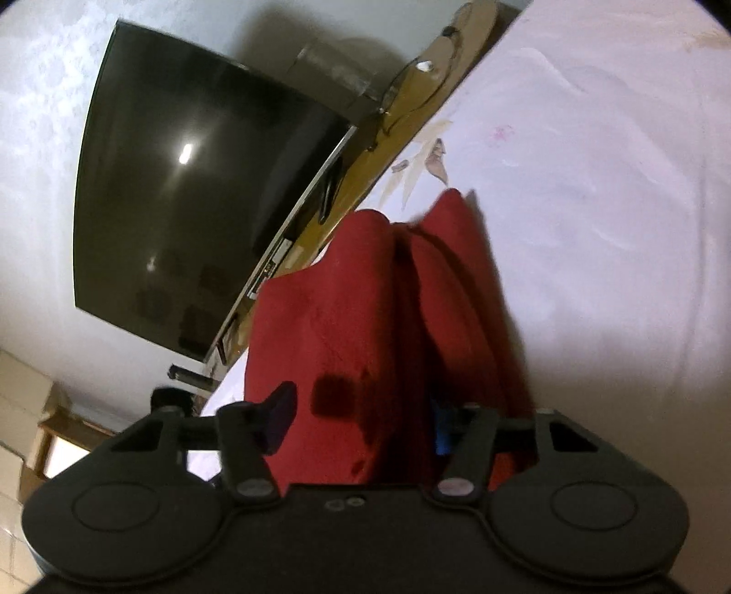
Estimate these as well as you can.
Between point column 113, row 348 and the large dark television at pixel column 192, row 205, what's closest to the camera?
the large dark television at pixel column 192, row 205
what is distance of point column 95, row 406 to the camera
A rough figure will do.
2442 mm
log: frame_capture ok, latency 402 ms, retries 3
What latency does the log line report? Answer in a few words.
402 ms
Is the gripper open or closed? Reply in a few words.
It is open
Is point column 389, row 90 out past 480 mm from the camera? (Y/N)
Y
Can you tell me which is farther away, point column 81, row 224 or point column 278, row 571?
point column 81, row 224
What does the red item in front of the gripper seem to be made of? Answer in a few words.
Soft fabric
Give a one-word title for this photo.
Cloth
